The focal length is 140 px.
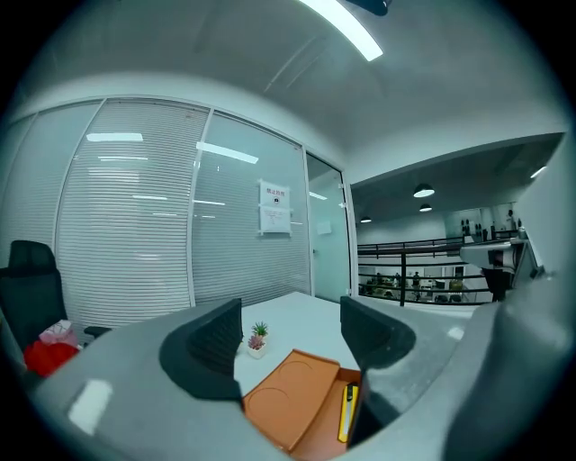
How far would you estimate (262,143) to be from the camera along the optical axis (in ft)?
3.766

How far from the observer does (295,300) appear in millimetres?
840

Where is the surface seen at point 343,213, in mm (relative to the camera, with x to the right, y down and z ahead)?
(827, -301, 2018)

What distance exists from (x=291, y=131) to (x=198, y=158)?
1123 millimetres

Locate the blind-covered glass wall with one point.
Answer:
(136, 226)

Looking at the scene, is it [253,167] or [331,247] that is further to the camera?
[331,247]

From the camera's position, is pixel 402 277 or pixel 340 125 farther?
pixel 340 125

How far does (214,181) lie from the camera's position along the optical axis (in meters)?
0.876

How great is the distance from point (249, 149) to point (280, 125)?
0.600m

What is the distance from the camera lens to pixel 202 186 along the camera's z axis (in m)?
0.825

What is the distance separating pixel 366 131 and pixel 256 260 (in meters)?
2.571

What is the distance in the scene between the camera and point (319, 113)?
1794mm

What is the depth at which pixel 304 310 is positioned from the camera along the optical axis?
69.3cm

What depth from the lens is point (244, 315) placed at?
63.7 cm

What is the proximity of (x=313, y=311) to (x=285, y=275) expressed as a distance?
0.538 meters

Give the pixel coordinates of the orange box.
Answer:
(292, 406)

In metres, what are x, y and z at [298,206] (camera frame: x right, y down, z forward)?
(0.083, -0.265, 1.338)

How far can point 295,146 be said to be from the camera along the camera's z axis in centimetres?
141.7
